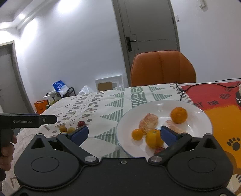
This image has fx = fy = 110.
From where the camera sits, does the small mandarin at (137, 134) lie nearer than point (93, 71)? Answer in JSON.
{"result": true}
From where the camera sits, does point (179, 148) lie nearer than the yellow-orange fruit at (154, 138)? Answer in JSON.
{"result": true}
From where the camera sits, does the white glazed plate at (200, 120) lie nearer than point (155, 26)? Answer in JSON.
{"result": true}
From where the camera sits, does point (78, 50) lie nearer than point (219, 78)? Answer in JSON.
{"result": false}
